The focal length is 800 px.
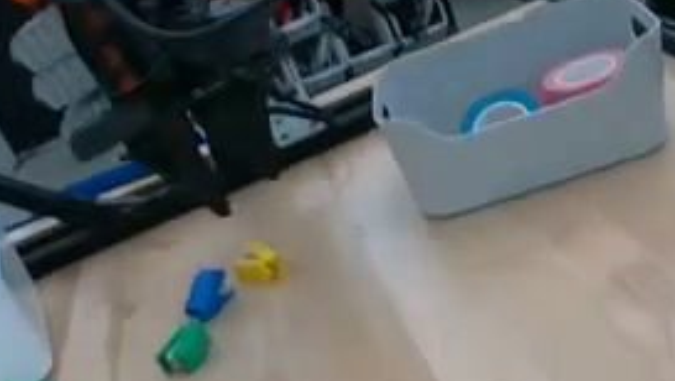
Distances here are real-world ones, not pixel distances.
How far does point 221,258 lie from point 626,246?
1.078 feet

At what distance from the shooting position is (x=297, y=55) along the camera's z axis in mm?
2415

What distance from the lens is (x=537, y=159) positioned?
53.1cm

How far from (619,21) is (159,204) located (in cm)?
42.9

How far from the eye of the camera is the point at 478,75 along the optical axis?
2.097ft

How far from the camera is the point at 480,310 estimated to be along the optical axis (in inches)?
17.53

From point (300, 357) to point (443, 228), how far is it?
5.54 inches

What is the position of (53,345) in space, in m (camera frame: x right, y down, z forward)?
(-0.215, 0.119, 0.622)

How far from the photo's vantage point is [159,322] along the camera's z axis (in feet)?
1.928

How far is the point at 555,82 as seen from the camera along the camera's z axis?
1.831 feet

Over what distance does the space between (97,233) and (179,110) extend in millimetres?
272

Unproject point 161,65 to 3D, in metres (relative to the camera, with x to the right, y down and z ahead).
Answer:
(-0.107, -0.075, 0.524)

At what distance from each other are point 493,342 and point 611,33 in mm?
299

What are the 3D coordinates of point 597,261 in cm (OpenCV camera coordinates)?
(14.8, 4.0, 44.3)

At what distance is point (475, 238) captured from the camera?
1.706ft

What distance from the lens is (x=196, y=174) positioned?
0.553 m

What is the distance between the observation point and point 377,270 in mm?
530
